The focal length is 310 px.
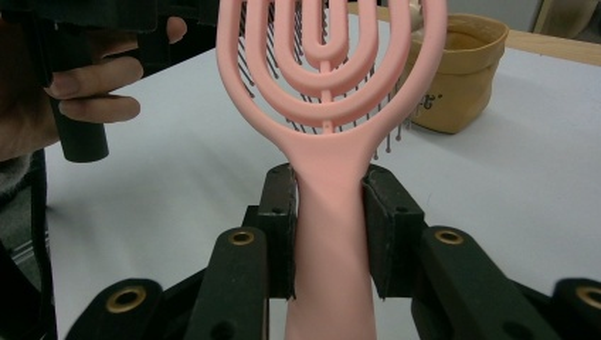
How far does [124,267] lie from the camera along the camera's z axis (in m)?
0.23

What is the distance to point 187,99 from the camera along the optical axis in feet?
1.34

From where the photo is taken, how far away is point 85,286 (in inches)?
8.84

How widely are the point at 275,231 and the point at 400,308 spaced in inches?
5.50

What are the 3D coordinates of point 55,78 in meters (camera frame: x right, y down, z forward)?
(-0.125, -0.047, 0.157)

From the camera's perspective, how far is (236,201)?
26.0 cm

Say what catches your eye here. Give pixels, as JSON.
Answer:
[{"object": "brush", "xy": [326, 106]}]

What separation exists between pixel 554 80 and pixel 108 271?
17.00 inches

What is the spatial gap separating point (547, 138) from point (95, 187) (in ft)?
1.35

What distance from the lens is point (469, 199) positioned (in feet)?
0.72

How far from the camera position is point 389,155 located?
26.5cm

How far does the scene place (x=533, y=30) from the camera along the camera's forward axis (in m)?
1.22

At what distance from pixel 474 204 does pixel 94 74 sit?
25.3 centimetres

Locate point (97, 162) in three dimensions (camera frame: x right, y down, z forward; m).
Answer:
(-0.224, -0.009, 0.339)

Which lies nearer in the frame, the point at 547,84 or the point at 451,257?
the point at 451,257

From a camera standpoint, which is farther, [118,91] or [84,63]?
[118,91]

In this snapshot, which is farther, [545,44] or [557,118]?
[545,44]

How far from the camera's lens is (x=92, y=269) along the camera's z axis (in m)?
0.23
